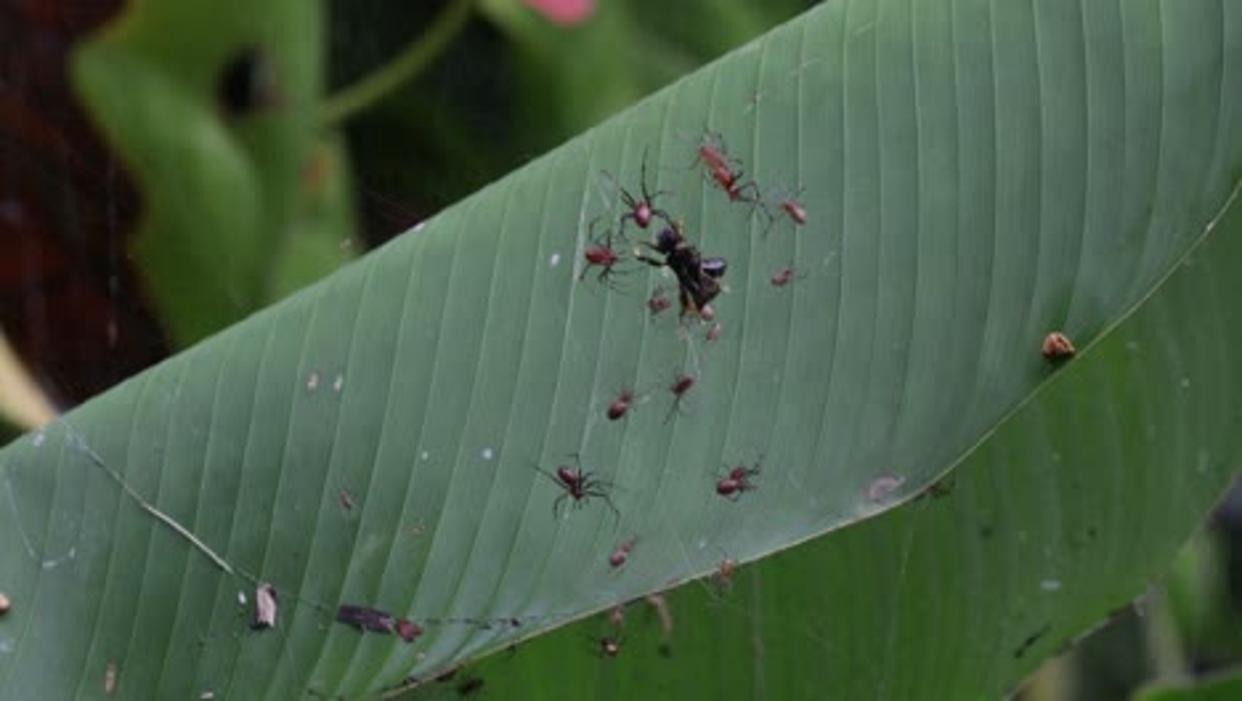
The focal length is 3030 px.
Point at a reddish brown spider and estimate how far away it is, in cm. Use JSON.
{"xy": [579, 489], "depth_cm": 41.9}
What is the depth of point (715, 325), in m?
0.426
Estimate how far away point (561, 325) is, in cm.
42.8
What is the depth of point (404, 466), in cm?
42.8
